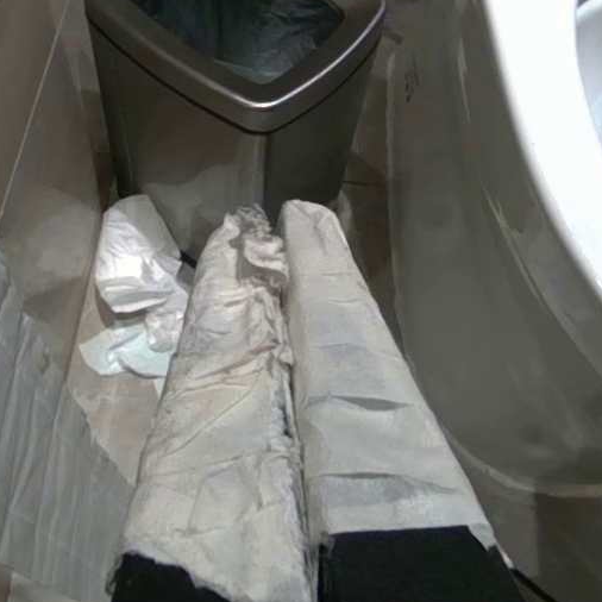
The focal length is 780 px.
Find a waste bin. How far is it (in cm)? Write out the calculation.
Position in the image: (234, 18)
Edge pixels: (102, 94), (376, 44)
Size in the image = √((376 − 102)² + (94 − 44)²) = 279 px
Actual size ≈ 24.4 cm
Depth = focal length × actual size ÷ size in the image = 780 × 24.4 ÷ 279 = 68.2 cm
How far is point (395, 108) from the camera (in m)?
0.908
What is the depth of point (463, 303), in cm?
69.9
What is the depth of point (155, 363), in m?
0.794
